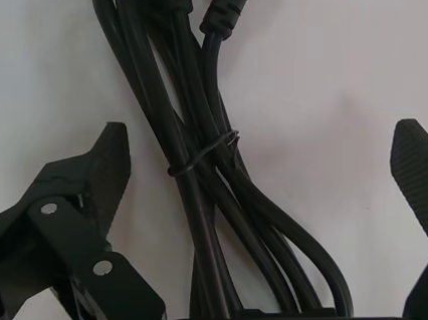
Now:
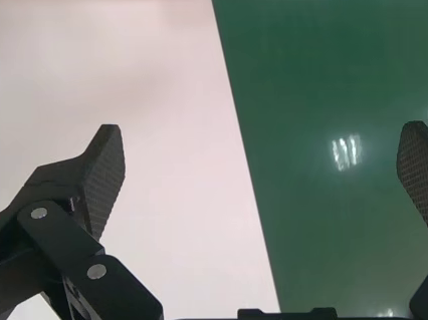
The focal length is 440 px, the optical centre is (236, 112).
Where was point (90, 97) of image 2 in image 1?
out of view
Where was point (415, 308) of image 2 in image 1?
on the gripper
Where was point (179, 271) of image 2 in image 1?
out of view
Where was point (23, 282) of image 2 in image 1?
on the gripper
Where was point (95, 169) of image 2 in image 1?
on the gripper
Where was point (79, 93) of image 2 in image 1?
out of view
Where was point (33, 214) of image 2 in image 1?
on the gripper
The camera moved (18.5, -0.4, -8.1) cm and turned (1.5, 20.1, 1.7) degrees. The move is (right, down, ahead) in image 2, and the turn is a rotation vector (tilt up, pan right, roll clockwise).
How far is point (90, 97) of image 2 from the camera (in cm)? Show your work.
In image 1: out of view, so can't triangulate
Depth by eye ≈ 34.3 cm
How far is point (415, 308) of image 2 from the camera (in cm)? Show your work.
In image 1: it moves with the camera, so can't triangulate
Depth by eye ≈ 7.2 cm
